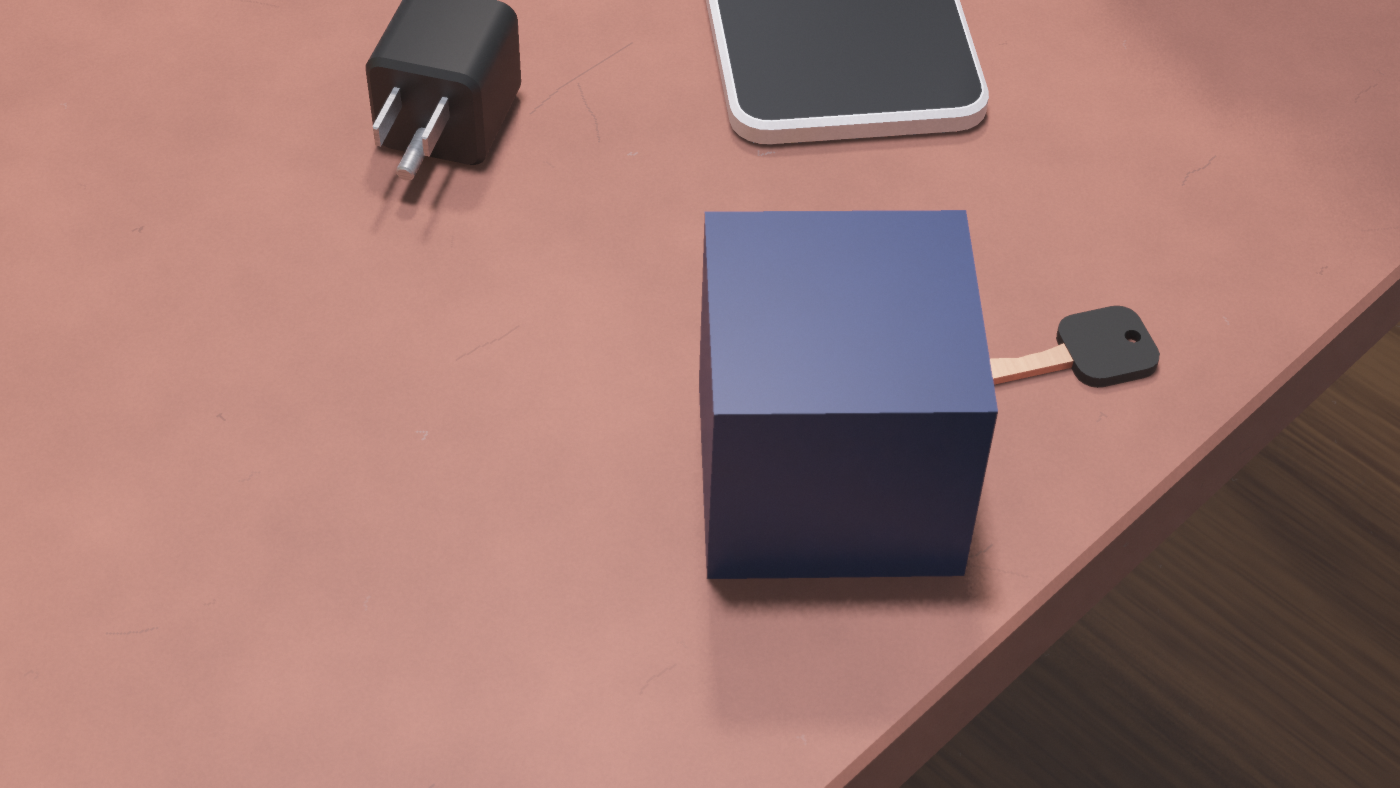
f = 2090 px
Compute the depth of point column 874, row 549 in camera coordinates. about 44.9 centimetres
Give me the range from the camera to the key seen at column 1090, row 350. about 49.7 centimetres
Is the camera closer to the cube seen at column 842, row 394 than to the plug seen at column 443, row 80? yes
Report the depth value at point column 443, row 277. about 51.2 centimetres
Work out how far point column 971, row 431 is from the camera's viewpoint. about 41.9 centimetres
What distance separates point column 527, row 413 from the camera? about 48.5 centimetres
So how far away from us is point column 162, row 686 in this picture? about 43.5 centimetres
